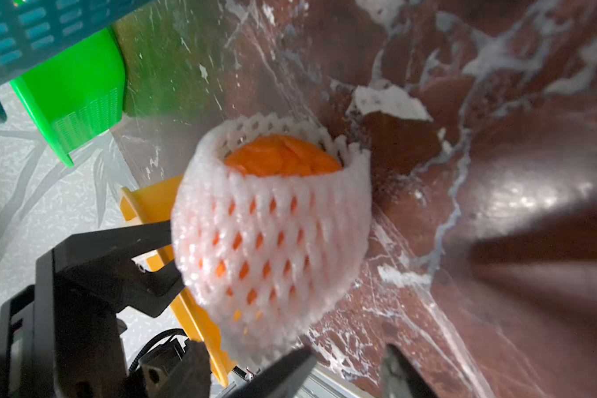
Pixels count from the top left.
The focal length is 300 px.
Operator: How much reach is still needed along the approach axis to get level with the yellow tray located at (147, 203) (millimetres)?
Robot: 107 millimetres
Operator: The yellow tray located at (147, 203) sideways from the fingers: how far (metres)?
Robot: 0.10 metres left
